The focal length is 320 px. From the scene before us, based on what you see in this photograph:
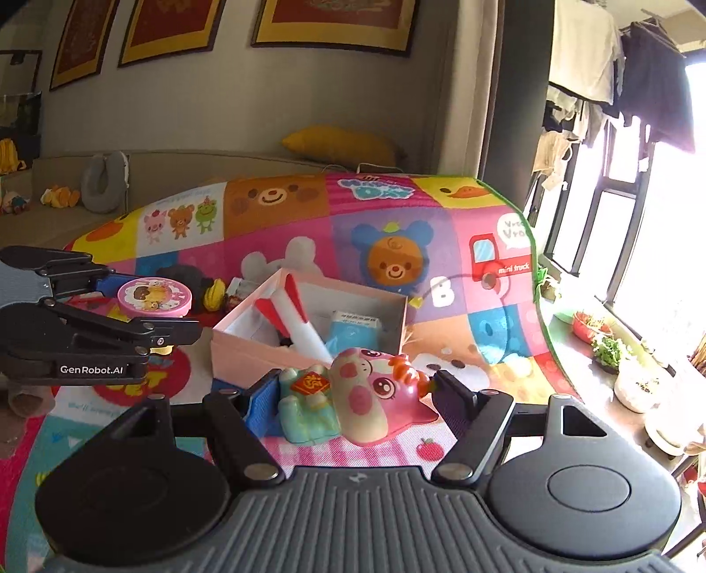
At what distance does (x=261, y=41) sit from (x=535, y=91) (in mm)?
1150

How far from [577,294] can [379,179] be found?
2370 millimetres

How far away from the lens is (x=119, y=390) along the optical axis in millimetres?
288

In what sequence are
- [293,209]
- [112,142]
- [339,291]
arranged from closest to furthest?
[339,291] < [293,209] < [112,142]

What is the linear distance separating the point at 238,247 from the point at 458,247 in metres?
0.37

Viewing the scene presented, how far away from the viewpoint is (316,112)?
121.2 cm

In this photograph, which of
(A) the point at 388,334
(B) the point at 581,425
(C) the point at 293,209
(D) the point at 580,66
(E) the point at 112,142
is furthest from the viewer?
(E) the point at 112,142

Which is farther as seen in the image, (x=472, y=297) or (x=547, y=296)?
(x=547, y=296)

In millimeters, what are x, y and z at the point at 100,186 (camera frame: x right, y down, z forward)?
(-1218, -525, 1141)

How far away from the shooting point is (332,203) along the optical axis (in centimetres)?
54.3

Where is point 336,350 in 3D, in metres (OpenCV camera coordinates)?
(-0.024, 0.063, 0.382)

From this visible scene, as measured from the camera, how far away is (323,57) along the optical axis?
1119mm

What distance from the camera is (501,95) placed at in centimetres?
77.9

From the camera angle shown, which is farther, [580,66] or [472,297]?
[580,66]

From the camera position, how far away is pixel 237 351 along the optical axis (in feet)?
1.06

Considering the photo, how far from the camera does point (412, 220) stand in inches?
20.43

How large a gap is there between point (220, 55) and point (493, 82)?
4.205 feet

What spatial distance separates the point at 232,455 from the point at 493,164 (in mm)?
1045

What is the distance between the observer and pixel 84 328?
0.361 feet

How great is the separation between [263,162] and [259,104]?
14.47 inches

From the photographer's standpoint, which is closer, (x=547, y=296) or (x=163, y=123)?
(x=163, y=123)

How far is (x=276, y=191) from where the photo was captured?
0.56 meters

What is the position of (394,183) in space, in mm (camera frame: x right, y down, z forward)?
(73, -226, 629)
